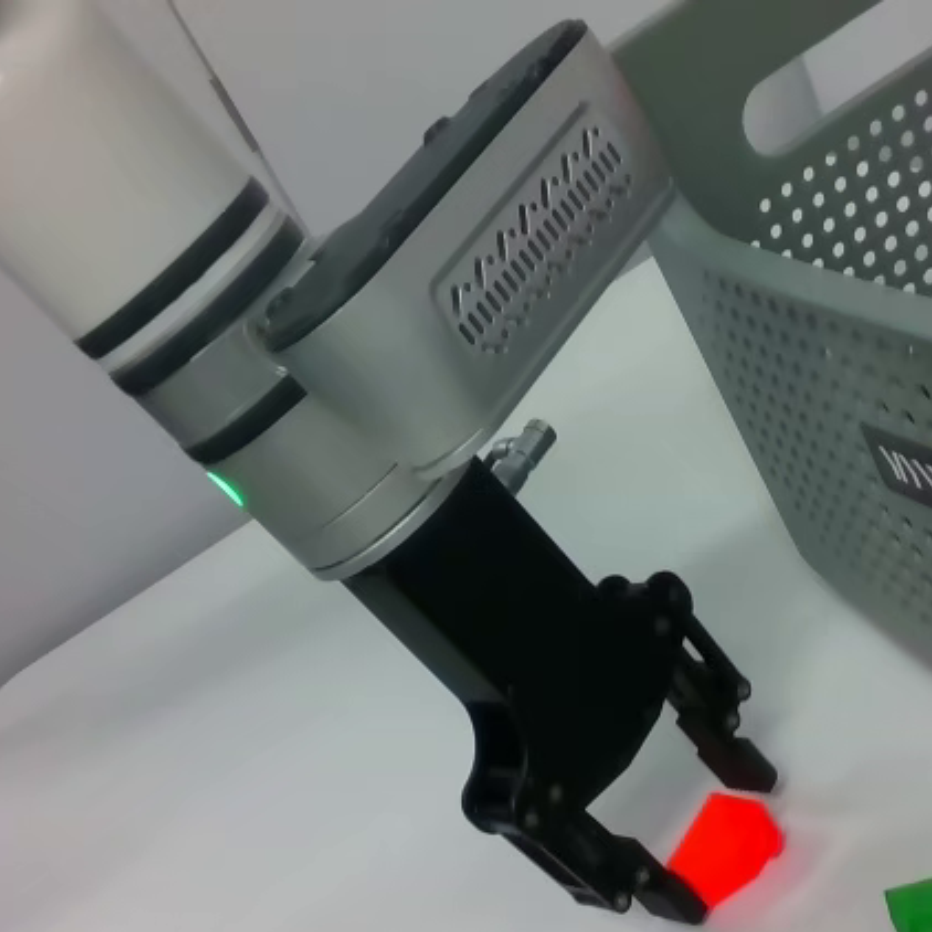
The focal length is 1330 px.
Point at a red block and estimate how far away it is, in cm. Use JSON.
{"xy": [727, 844], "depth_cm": 39.0}
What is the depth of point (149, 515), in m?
0.778
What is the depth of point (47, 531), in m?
0.757
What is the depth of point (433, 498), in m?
0.307
